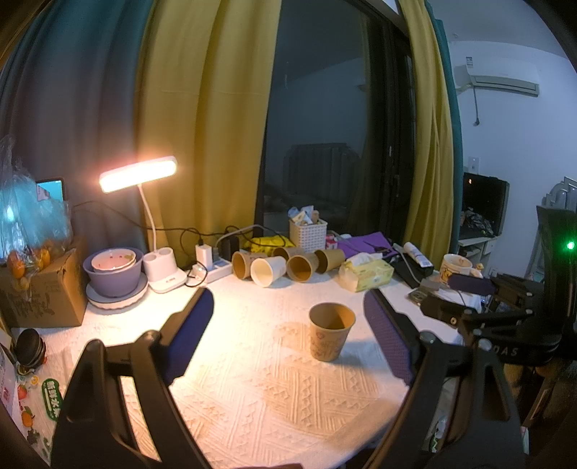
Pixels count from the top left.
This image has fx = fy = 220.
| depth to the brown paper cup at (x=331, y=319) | 35.3 cm |
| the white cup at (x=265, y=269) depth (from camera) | 53.5 cm |
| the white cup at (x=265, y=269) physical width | 9.0 cm |
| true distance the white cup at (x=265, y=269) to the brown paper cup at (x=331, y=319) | 23.0 cm |
